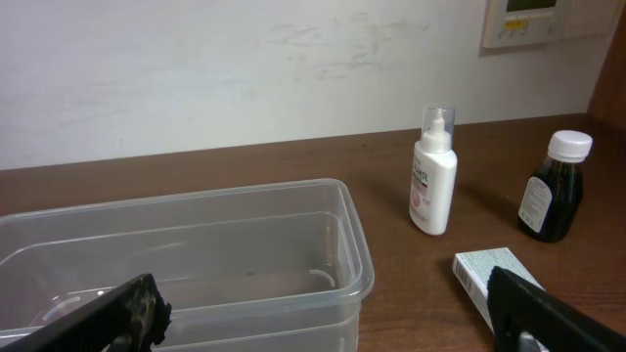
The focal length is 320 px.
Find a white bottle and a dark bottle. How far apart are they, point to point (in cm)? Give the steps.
White bottle: pixel (433, 154), depth: about 31.5 cm
Dark bottle: pixel (553, 195), depth: about 30.7 cm
Offset in the image plane: about 12.1 cm
Depth offset = 31.5 - 30.7 = 0.8 cm
Straight-line distance = sqrt(offset in the image plane^2 + depth offset^2) = sqrt(12.1^2 + 0.8^2) = 12.1 cm
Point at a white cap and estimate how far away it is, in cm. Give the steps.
Location: (570, 142)
Edges: (566, 161), (573, 131)
Apparent span = sqrt((573 - 566)^2 + (161 - 131)^2) = 31 px
Physical span: about 3.0 cm
Depth = focal length * physical span / apparent span = 320 * 3.0 / 31 = 31.0 cm
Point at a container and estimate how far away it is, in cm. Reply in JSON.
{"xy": [252, 253], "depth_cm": 31.1}
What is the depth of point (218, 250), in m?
0.308
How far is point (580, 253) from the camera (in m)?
0.314
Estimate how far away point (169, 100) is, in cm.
58.2
